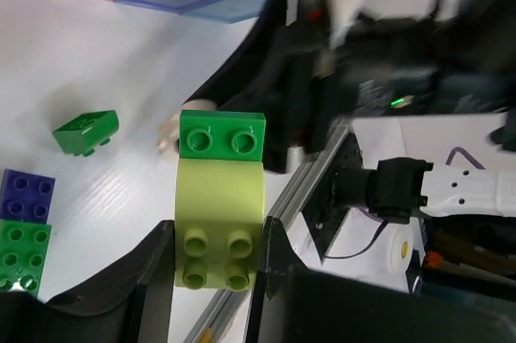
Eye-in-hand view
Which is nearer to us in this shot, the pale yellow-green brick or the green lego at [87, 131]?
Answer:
pale yellow-green brick
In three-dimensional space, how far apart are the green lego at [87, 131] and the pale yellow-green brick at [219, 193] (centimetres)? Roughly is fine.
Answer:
15
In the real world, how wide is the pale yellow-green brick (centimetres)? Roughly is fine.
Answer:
3
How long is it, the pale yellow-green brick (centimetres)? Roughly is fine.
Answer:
5
